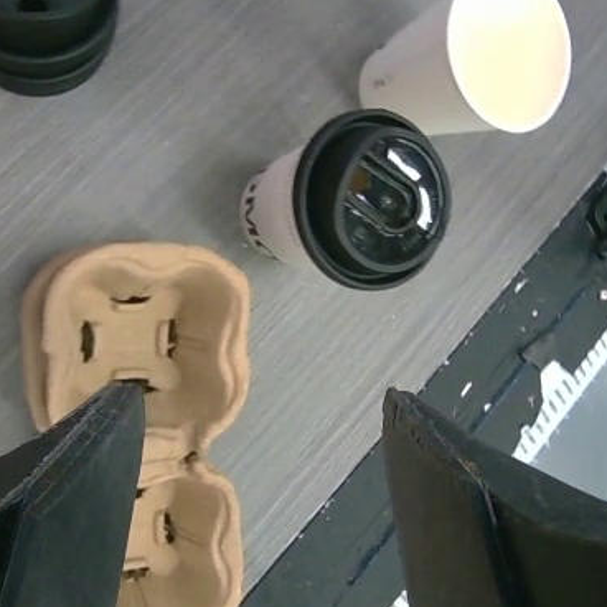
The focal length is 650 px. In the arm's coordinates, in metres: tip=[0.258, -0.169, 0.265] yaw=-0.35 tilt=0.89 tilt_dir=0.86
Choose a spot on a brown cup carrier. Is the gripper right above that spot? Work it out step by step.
Brown cup carrier: pixel (150, 314)
Spot straight below the gripper: (105, 330)
Offset right in the image ≈ 0.025 m
Offset up in the image ≈ 0.008 m
Image right, in the arm's axes = (cos(yaw), sin(yaw)) = (cos(-0.35), sin(-0.35)) = (0.939, -0.343)
Image up, in the arm's axes = (-sin(yaw), cos(yaw)) = (0.343, 0.939)
Move = offset right × image right + offset up × image up = 0.025 × (0.939, -0.343) + 0.008 × (0.343, 0.939) = (0.026, -0.001) m
Goal = tip + move = (0.258, -0.169) + (0.026, -0.001) = (0.284, -0.170) m
Length of the move = √(0.026² + (-0.001)²) = 0.026 m
Lined up (within 0.02 m)? 0.026 ≥ 0.02, so no
